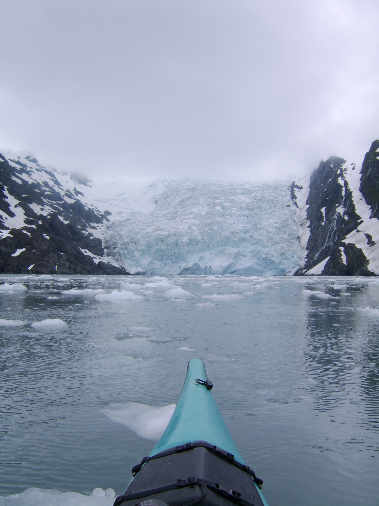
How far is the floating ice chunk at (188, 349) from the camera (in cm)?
486.1
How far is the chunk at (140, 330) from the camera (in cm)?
652.0
